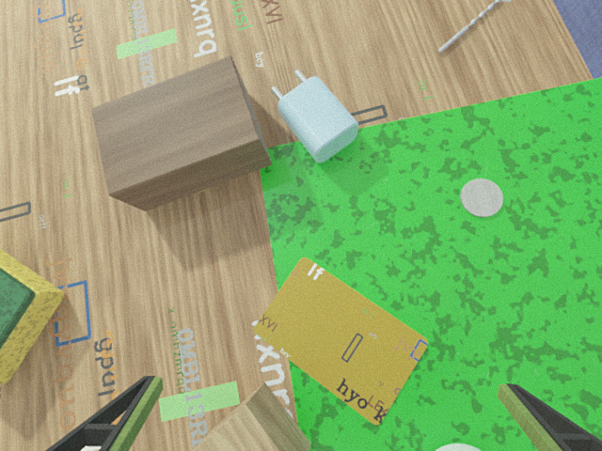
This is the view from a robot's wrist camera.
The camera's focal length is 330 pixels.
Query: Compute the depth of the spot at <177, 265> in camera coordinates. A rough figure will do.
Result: Around 21 centimeters.
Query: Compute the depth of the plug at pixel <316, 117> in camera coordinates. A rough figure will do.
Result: Around 19 centimeters.
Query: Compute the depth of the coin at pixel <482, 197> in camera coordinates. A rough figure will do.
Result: Around 19 centimeters.
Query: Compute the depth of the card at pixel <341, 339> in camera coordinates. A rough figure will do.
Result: Around 19 centimeters.
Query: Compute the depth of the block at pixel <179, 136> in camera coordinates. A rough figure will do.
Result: Around 18 centimeters.
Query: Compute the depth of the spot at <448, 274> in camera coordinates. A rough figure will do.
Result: Around 19 centimeters.
